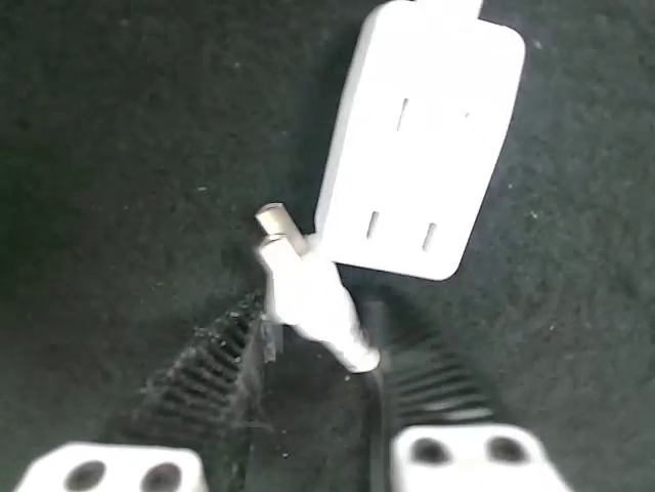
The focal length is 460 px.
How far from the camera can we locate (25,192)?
10.5cm

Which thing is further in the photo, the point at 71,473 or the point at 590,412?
the point at 590,412

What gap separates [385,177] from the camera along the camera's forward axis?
0.306 ft

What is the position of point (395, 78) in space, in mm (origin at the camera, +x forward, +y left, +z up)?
(87, -14, 30)

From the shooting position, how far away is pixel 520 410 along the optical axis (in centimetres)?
14.9

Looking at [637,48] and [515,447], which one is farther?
[637,48]

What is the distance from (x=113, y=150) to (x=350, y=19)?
59 millimetres

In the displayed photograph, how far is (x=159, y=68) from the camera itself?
0.320ft

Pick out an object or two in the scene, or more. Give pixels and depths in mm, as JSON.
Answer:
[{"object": "white outlet socket", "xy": [420, 144], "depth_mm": 91}]

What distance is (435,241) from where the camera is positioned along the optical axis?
0.323 feet

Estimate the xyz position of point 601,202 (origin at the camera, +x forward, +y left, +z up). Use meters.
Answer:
(0.121, -0.072, 0.010)

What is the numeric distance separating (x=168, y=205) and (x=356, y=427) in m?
0.089

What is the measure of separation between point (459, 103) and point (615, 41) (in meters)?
0.046

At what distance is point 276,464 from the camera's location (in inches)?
5.81

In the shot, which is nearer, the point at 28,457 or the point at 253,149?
the point at 253,149

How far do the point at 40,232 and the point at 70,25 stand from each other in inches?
1.84

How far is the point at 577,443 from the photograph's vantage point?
0.519ft

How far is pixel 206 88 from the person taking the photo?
100 millimetres
